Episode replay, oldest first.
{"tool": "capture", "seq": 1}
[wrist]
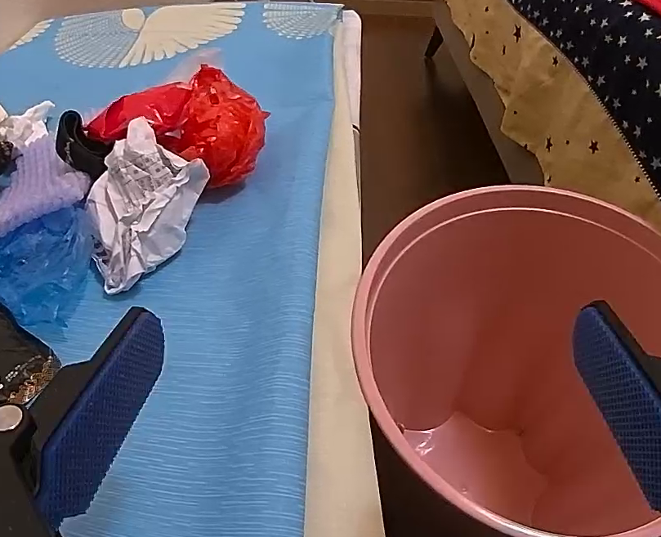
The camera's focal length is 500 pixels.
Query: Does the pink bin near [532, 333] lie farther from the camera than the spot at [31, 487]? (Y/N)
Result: Y.
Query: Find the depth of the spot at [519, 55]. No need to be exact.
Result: About 600 mm.
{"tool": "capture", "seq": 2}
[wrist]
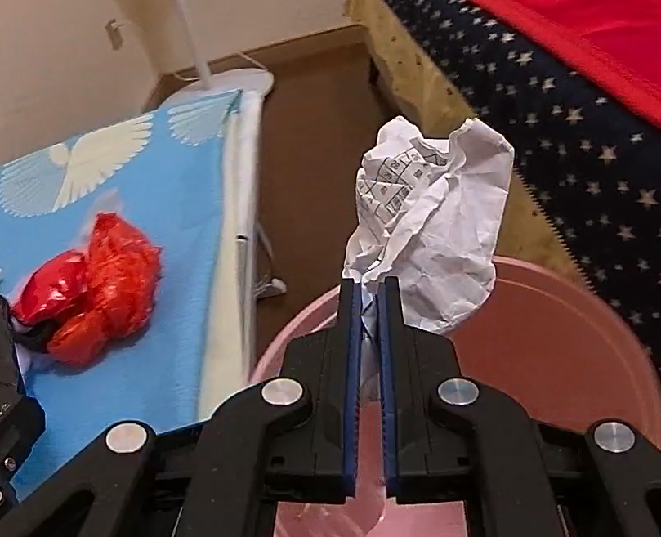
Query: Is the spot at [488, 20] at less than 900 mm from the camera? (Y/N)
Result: Y.
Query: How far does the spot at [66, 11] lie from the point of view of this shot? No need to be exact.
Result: About 992 mm.
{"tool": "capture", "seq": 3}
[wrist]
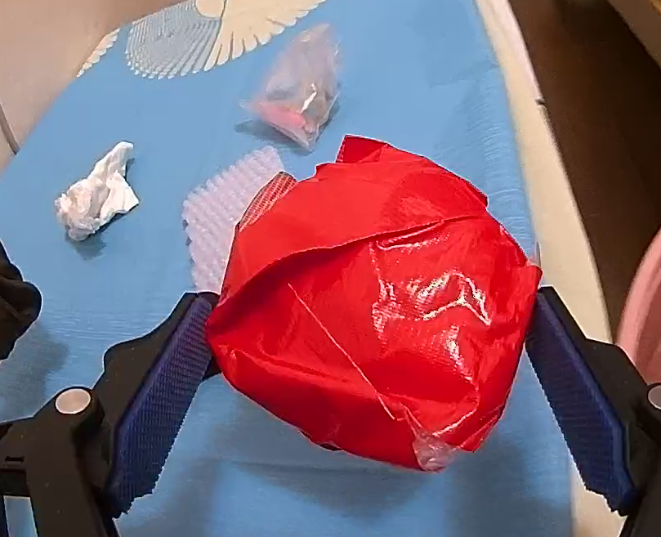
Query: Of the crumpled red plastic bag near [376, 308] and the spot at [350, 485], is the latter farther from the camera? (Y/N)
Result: Y.
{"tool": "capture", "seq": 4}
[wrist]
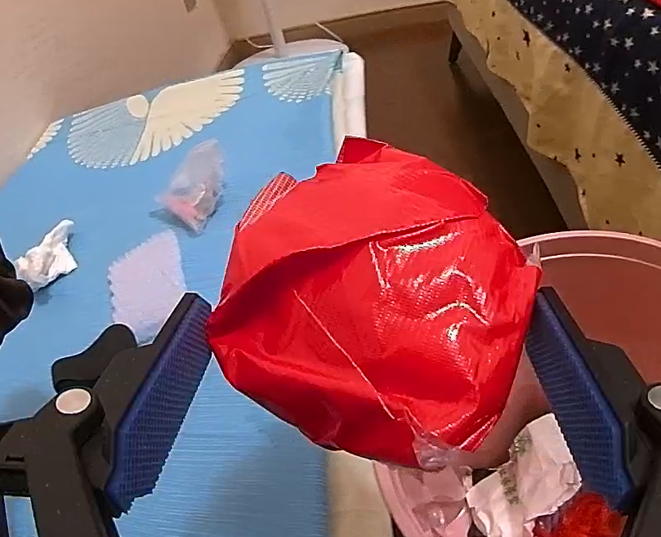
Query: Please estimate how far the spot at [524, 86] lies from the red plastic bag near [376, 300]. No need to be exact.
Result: About 644 mm.
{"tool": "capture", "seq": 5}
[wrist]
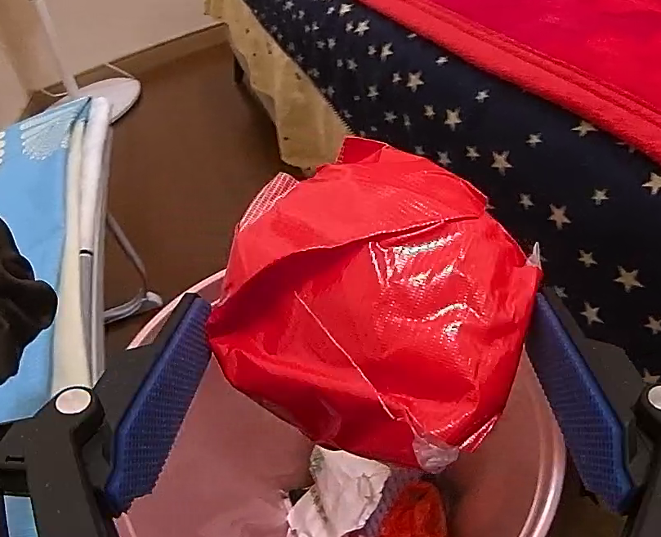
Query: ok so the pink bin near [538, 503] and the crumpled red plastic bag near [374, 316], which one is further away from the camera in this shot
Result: The pink bin.
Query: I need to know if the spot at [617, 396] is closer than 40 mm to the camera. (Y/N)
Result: N.
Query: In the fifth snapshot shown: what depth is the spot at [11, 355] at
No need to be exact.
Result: About 158 mm.
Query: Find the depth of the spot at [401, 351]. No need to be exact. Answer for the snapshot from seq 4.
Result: About 98 mm.
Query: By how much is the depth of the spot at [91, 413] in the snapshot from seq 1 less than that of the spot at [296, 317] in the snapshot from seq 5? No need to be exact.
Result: 28 mm.
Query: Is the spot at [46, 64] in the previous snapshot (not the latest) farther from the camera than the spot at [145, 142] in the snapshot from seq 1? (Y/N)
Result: Y.
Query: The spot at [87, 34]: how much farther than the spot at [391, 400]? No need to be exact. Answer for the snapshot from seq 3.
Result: About 446 mm.
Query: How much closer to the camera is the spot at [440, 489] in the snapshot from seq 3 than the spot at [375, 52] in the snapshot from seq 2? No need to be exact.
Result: 853 mm.
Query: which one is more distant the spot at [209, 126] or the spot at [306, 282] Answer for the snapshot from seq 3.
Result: The spot at [209, 126].
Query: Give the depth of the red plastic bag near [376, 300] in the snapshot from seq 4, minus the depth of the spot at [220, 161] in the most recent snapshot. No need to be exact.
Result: -995 mm.
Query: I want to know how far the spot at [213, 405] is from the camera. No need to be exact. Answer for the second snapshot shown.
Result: About 295 mm.
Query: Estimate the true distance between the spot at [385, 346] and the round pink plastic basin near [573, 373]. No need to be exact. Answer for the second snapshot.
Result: About 285 mm.
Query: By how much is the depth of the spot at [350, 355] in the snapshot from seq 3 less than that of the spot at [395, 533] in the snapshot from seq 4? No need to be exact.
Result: 114 mm.
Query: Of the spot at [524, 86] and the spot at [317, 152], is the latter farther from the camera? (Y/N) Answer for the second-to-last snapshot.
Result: N.
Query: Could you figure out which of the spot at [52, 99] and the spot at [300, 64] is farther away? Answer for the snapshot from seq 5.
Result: The spot at [52, 99].
